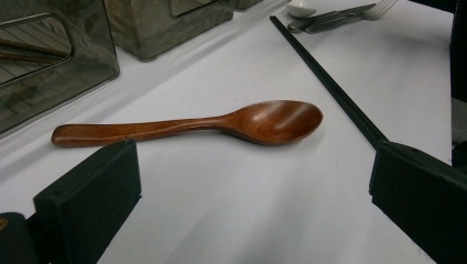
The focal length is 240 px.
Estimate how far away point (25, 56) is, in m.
0.203
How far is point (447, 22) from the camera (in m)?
0.398
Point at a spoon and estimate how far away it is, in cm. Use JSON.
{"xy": [274, 122], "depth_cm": 18.0}
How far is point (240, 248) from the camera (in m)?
0.128
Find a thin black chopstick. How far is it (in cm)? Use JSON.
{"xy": [370, 131], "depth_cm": 19.7}
